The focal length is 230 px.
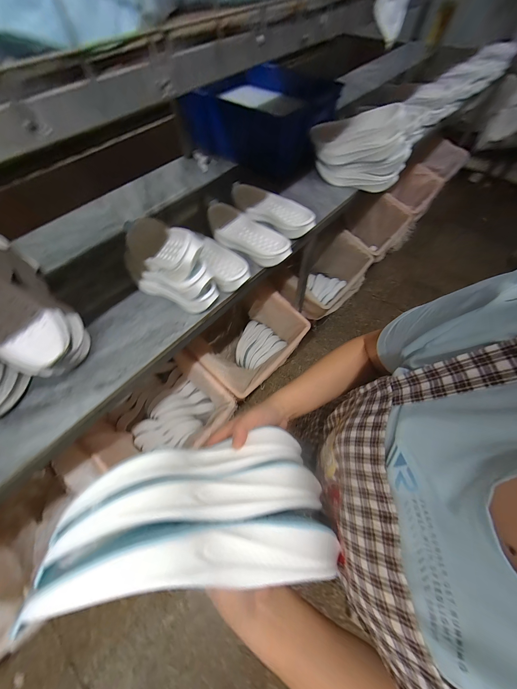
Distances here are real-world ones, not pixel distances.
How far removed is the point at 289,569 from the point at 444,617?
11.7 cm

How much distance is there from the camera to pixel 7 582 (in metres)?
0.695

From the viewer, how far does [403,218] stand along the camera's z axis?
1.465 metres

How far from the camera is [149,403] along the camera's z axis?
1.109 m

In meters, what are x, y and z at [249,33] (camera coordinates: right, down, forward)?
(-0.010, -0.359, 0.267)

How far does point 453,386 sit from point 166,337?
1.641ft

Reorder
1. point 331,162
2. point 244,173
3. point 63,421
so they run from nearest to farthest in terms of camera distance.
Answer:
point 63,421, point 331,162, point 244,173

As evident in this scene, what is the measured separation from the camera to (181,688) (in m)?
0.908

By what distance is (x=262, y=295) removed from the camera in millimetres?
1151

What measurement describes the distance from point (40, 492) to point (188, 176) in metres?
1.422

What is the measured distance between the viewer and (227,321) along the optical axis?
4.195 ft

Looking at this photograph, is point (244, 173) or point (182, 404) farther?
point (182, 404)

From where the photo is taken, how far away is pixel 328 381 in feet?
1.243

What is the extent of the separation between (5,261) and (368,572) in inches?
27.32

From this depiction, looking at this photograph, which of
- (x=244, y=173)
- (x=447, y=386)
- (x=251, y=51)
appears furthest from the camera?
(x=244, y=173)

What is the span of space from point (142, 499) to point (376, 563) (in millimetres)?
212

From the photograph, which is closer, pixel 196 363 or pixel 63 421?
pixel 63 421

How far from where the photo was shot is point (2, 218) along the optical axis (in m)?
1.330

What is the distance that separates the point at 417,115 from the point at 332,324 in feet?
3.441

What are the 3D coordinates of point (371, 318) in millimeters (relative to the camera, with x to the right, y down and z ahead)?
(817, -191, 1674)

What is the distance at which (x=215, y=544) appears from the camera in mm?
214

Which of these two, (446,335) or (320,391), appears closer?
(446,335)

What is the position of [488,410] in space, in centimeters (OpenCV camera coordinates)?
(16.3, 4.7, 16.4)
